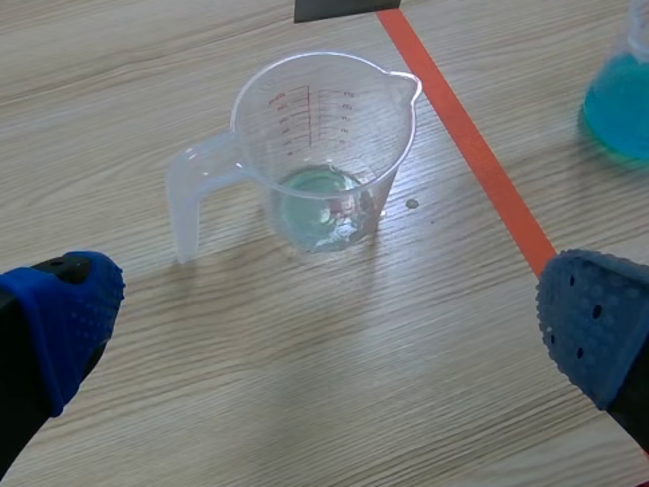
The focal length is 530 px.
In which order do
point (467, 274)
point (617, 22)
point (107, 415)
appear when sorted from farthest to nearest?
1. point (617, 22)
2. point (467, 274)
3. point (107, 415)

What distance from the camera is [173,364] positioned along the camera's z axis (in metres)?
0.299

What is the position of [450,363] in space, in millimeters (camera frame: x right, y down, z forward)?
(71, 68, 302)

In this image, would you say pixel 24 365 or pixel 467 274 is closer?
pixel 24 365

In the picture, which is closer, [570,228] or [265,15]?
[570,228]

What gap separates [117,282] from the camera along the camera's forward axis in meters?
0.105

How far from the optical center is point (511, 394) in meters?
0.295

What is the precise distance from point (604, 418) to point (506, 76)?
9.47 inches

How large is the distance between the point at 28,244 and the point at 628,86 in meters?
0.384

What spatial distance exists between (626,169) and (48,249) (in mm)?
383

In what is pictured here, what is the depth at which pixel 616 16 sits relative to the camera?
422 mm

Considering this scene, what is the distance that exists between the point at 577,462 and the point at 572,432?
0.015m

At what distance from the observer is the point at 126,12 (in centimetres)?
42.0

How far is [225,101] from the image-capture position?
38.1 cm

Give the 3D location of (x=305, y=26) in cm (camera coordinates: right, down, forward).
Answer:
(-1.5, -17.1, 41.5)

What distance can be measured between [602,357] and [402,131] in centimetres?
20.1

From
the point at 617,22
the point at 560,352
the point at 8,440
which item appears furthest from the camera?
the point at 617,22

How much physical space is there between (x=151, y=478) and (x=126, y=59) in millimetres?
302

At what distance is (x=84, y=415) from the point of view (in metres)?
0.285

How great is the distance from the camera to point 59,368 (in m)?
0.089

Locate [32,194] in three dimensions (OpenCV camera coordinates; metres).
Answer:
(-0.199, -0.033, 0.344)

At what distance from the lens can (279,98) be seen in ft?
0.993

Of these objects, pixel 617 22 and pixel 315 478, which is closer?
pixel 315 478
